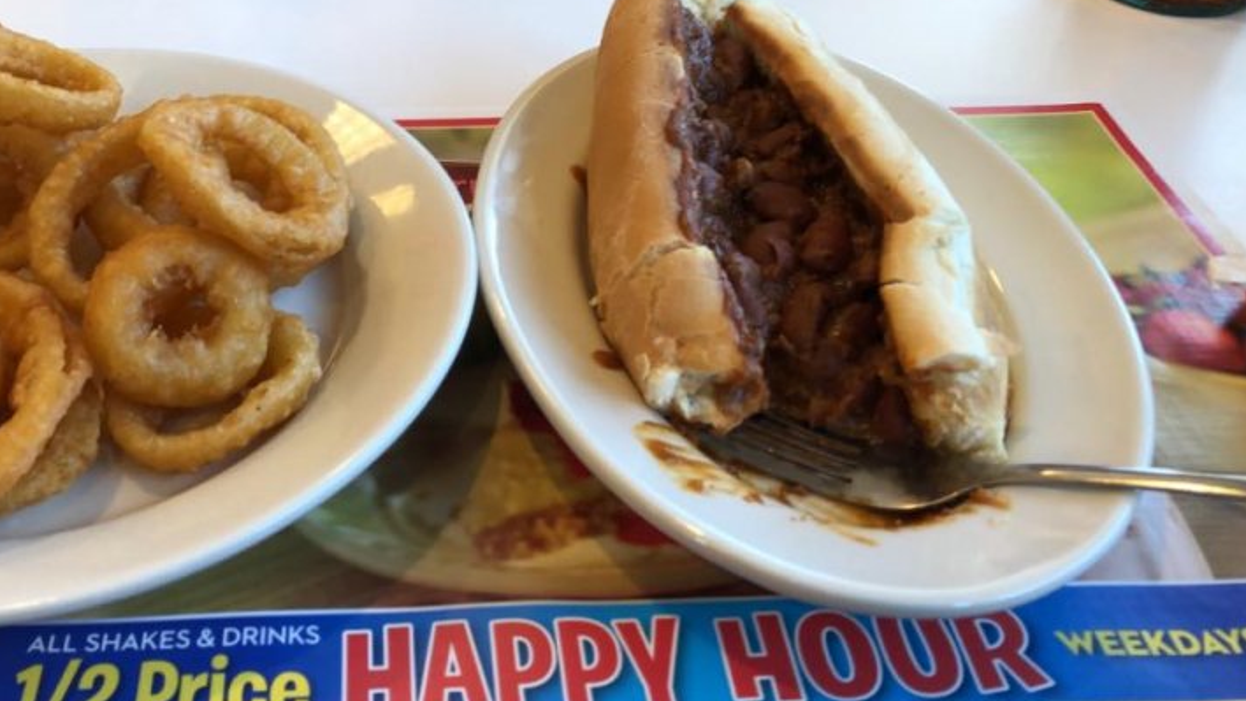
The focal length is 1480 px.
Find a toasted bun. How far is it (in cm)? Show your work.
Pixel: (688, 276)
Endpoints: (614, 2), (983, 455)
Size in pixels = √((983 - 614)² + (455 - 2)²) = 584 px
True size ≈ 16.7 cm
Distance from the camera = focal length × true size / size in pixels = 1480 × 16.7 / 584 = 42.3 cm
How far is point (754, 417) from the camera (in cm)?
40.1
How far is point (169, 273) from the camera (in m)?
0.399
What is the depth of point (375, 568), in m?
0.379
